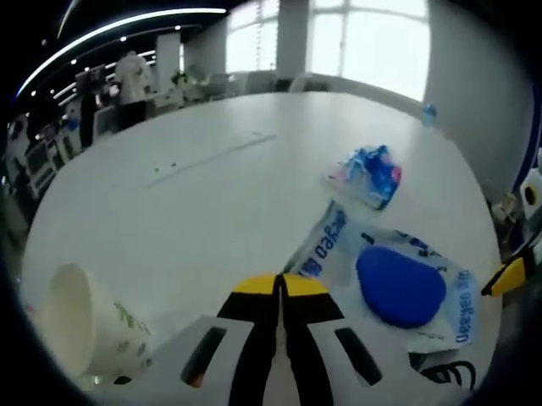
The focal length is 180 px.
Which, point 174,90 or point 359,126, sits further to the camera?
point 174,90

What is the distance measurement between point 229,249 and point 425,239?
0.233 metres

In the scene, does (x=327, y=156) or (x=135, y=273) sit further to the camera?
(x=327, y=156)

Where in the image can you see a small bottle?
(429, 112)

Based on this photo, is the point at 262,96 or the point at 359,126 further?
the point at 262,96

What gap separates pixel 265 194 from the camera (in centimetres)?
22.2

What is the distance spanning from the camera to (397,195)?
235 millimetres

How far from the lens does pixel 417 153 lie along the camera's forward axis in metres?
0.398

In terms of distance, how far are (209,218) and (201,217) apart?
1.0 cm

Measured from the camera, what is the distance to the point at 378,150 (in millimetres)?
273

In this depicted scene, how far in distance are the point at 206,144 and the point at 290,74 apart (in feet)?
9.153

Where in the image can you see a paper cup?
(80, 326)

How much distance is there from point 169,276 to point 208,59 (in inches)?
216.66

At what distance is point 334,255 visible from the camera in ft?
0.459

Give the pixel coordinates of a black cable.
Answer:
[440,372]

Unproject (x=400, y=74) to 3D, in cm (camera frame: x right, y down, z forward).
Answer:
(141.0, -144.2, 133.6)

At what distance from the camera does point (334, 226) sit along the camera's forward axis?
6.38 inches

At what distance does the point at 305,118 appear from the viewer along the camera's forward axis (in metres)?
0.511

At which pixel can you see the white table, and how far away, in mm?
(195, 203), 204 mm

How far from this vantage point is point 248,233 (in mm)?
174

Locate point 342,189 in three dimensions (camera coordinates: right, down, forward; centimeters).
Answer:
(8.9, -1.3, 23.8)
